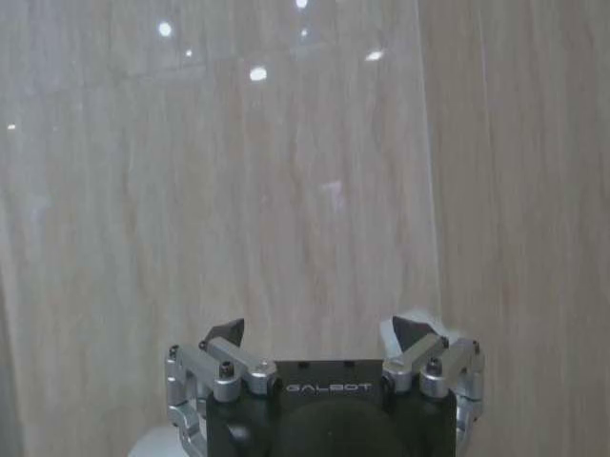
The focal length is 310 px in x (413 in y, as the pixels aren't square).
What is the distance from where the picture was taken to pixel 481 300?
51.8cm

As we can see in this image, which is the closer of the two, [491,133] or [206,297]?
[491,133]

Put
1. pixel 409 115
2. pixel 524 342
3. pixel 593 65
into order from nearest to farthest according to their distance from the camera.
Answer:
pixel 593 65, pixel 524 342, pixel 409 115

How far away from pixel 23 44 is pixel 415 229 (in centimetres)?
102.1

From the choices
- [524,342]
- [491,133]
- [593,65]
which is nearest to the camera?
[593,65]

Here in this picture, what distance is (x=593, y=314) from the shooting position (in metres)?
0.300

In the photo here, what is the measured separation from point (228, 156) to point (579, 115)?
62.3cm

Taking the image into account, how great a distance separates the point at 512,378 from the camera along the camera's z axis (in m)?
0.444

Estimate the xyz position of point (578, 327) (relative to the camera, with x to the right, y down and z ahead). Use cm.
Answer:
(28.5, 7.7, 31.9)

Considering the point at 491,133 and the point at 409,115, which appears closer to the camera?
the point at 491,133

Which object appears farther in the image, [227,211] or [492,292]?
[227,211]

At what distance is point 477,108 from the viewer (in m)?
0.485

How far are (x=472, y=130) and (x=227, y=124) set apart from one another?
51.2 centimetres

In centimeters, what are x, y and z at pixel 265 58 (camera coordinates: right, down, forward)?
(-9.5, -29.7, 71.9)

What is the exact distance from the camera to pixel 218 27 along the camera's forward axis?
2.391ft

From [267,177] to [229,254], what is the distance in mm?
165

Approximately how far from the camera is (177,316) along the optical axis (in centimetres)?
75.3

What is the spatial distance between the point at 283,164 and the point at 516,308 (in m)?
0.495

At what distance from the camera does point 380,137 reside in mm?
708

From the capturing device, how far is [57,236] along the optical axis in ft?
2.517

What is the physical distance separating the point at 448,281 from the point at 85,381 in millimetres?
894

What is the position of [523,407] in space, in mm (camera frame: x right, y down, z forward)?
(301, 185, 421)

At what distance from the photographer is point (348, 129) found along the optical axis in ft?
2.332
